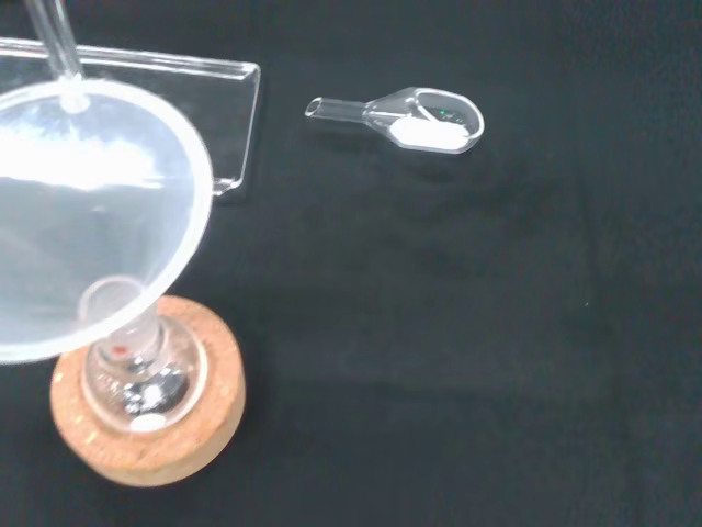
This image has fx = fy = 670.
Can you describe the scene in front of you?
I see a dark surface with some laboratory glassware on it. At the lower left, a small round glass vessel rests on a cork ring, partly covered by a large translucent round object, with a clear tray behind it. A clear scoop-like glass piece with a tube at one end and white material in it lies by itself near the top.
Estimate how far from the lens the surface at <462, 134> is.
Approx. 41.4 cm.
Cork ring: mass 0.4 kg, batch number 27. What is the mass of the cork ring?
0.4 kg
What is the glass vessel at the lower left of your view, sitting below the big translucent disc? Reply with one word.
Flask
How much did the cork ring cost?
I can't tell from the photo.
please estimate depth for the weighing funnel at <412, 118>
Approx. 41.5 cm.
